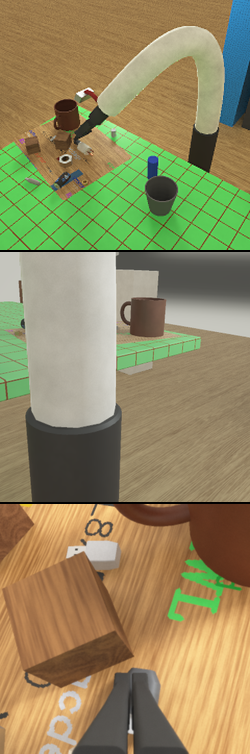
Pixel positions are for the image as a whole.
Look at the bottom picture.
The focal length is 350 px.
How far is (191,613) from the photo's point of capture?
0.617ft

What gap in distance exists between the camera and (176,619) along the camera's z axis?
0.619 feet

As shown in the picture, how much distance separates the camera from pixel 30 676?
19.6 centimetres

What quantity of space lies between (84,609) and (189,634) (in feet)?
0.200

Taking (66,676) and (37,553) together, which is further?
(37,553)

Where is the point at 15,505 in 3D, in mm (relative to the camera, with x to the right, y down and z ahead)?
(-65, -73, 209)

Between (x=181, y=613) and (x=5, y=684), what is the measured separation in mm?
105

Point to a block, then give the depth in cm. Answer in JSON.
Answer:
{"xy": [65, 622], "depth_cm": 15.3}

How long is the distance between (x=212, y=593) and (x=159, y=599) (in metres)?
0.028

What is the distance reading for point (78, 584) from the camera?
0.158 m

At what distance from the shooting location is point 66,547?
0.219 m

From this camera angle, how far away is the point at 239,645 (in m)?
0.177

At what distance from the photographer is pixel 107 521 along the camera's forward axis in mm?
219

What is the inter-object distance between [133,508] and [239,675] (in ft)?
0.317

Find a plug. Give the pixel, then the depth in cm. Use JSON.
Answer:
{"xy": [99, 554], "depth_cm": 19.9}

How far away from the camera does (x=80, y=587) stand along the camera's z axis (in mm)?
157

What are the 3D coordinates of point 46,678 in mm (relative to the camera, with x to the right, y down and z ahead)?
(-37, 23, 168)

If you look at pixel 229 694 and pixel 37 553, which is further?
pixel 37 553
